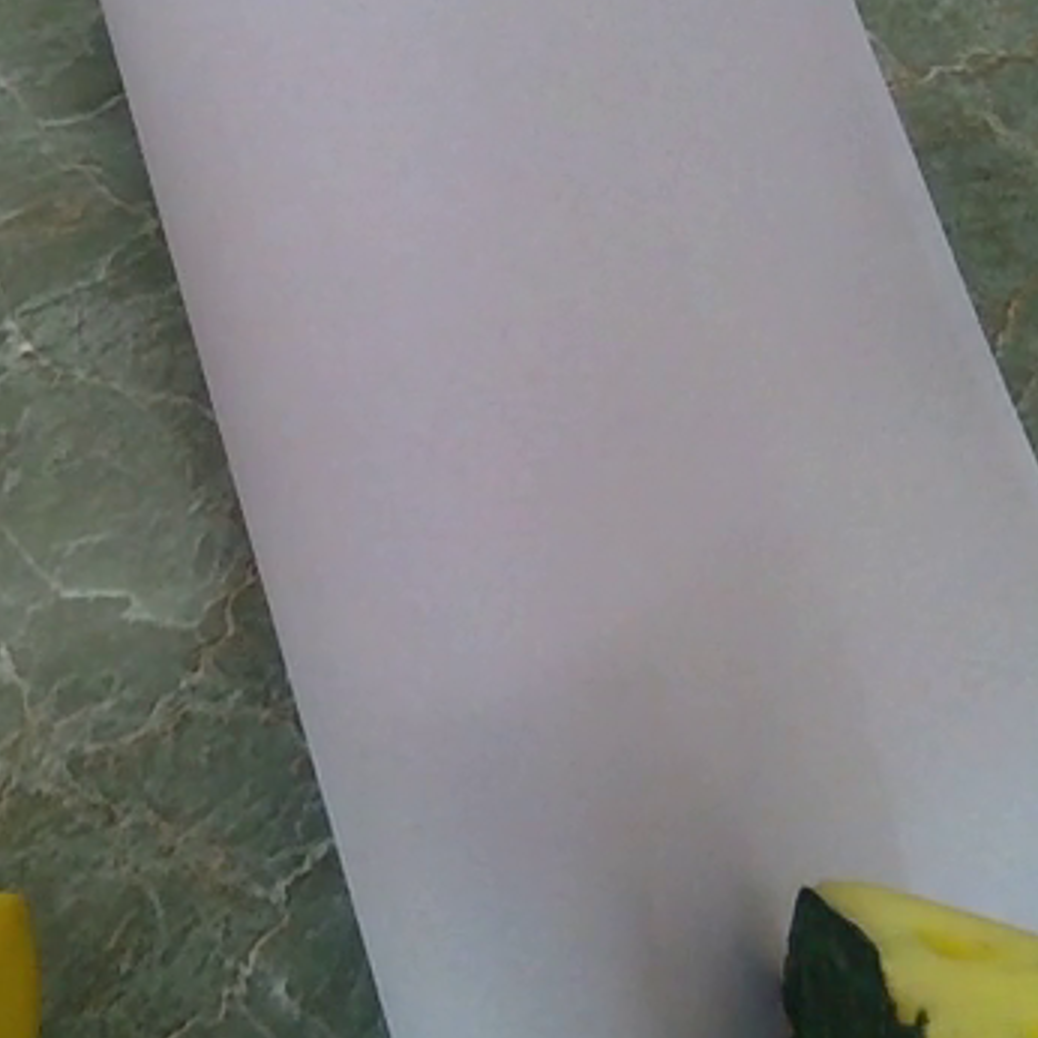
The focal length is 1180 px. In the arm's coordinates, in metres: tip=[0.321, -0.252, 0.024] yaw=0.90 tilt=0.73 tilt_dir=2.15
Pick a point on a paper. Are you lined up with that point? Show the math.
Paper: pixel (685, 607)
Going straight down, the gripper lands at: (402, 949)
Gap right in the picture ≈ 0.025 m
Gap up in the picture ≈ 0.028 m
Picture right, in the arm's axes = (cos(yaw), sin(yaw)) = (cos(0.90), sin(0.90)) = (0.622, 0.783)
Picture up, in the arm's axes = (-sin(yaw), cos(yaw)) = (-0.783, 0.622)
Move = gap right * picture right + gap up * picture up = 0.025 * (0.622, 0.783) + 0.028 * (-0.783, 0.622) = (-0.006, 0.037) m
Goal = tip + move = (0.321, -0.252) + (-0.006, 0.037) = (0.315, -0.215) m
Length of the move = sqrt((-0.006)^2 + 0.037^2) = 0.037 m
Lined up (within 0.02 m)? 0.037 >= 0.02, so no
